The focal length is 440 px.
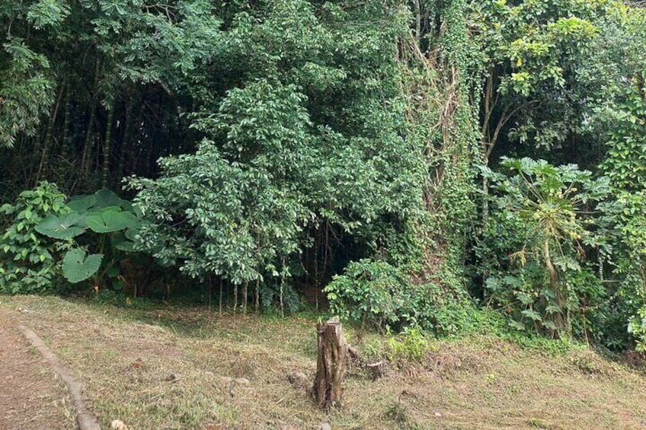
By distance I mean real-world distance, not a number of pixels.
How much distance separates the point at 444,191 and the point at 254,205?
3.53m

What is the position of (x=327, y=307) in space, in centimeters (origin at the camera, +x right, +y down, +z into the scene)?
(9, 161, 771)

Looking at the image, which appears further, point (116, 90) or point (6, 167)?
point (6, 167)

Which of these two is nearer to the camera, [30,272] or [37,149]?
[30,272]

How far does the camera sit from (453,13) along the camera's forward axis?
778 cm

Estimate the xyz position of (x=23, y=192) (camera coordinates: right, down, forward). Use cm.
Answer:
(-448, -34, 666)

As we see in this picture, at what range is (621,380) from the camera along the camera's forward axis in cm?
567

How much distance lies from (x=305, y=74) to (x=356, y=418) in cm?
443

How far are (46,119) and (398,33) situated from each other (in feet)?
20.2

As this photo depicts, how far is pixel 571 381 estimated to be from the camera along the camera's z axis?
5328mm

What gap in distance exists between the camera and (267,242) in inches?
217

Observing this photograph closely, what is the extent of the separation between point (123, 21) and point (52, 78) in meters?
1.27

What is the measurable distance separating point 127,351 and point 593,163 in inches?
338

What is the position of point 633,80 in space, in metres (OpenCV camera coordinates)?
(4.81, -2.09, 6.89)

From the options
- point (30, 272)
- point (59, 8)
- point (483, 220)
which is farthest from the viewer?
point (483, 220)

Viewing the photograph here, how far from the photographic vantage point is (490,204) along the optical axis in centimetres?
788

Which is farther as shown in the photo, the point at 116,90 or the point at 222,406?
the point at 116,90

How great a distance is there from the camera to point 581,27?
726cm

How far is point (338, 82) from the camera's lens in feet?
21.0

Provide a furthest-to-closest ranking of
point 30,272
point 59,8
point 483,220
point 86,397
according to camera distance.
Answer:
point 483,220 > point 30,272 > point 59,8 > point 86,397

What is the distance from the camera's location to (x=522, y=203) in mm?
6582

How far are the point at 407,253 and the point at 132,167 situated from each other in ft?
18.1

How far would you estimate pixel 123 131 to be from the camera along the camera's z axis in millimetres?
8688
